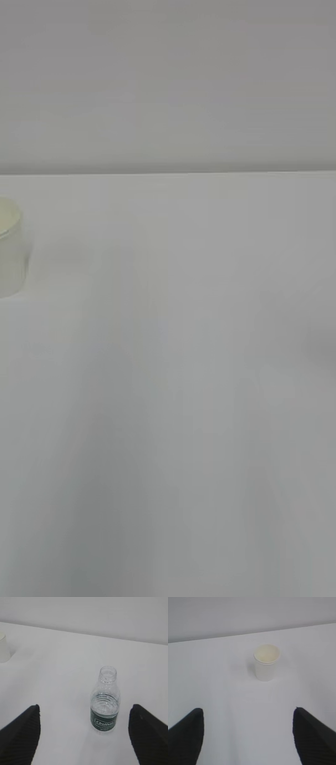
Question: Depth reading at the cup located at (x=266, y=662)?
Options: 12 in | 17 in
Answer: 17 in

Question: Can you tell how far the spot at (x=331, y=667) is from the camera?
Options: 21 in | 35 in
Answer: 21 in

Question: is the spot at (x=218, y=744) nearer to camera compared to the spot at (x=198, y=618)
Options: Yes | No
Answer: Yes

Question: depth check: the spot at (x=196, y=662) vs the spot at (x=290, y=636), which is farther
Options: the spot at (x=290, y=636) | the spot at (x=196, y=662)
Answer: the spot at (x=290, y=636)

Question: Please give distance of the spot at (x=218, y=744) from the cup located at (x=266, y=662).
Options: 15 in | 9 in | 26 in | 44 in
Answer: 9 in

Question: What's the depth of the spot at (x=307, y=605) in this frame?
Options: 43 in | 14 in | 8 in | 24 in
Answer: 24 in

